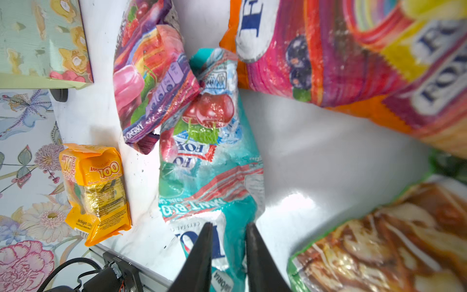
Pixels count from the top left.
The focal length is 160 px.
**Question:** In the gripper's own frame, where vertically is the bag @ 372,60 compared with the gripper's line of pointing? [centimetres] No need to be exact.
**Answer:** Up 8 centimeters.

**Question:** lateral offset of the bag @ 372,60 from the end effector's fingertips. [centimetres] No need to be exact.
**Answer:** Right 6 centimeters.

**Question:** How far must I translate sideways so my jaws align with the green packet @ 399,250? [centimetres] No need to be exact.
**Answer:** Right 9 centimeters.

**Question:** For this image, determine the depth of the green packet @ 399,250. [centimetres] No need to be exact.
**Answer:** 8 centimeters.

**Question:** Where along the depth axis is the bag @ 372,60, counting from the camera? [centimetres] No need to be exact.
**Answer:** 6 centimeters.

